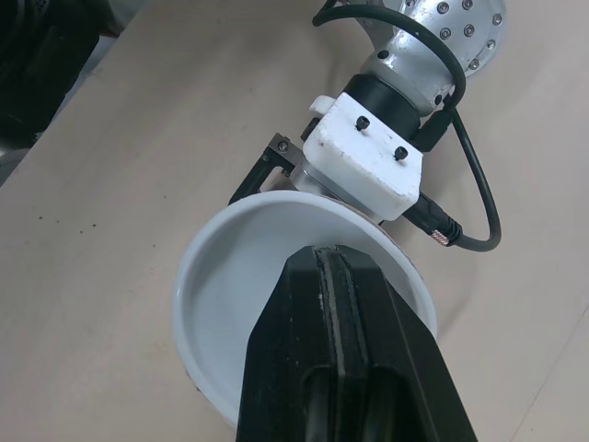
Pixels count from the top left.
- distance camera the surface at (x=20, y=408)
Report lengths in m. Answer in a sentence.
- From where the picture was taken, the surface at (x=20, y=408) is about 0.227m away.
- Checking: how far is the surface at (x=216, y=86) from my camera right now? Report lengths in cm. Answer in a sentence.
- The camera sees the surface at (x=216, y=86) at a depth of 24.1cm.
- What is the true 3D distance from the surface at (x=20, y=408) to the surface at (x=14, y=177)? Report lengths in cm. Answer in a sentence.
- The direct distance between the surface at (x=20, y=408) and the surface at (x=14, y=177) works out to 14.7cm.
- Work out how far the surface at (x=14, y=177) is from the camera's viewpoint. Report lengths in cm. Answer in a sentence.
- The distance between the lens and the surface at (x=14, y=177) is 22.5cm.
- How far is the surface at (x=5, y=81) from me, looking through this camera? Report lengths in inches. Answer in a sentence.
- The camera is separated from the surface at (x=5, y=81) by 11.4in.
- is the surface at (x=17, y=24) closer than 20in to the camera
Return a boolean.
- True
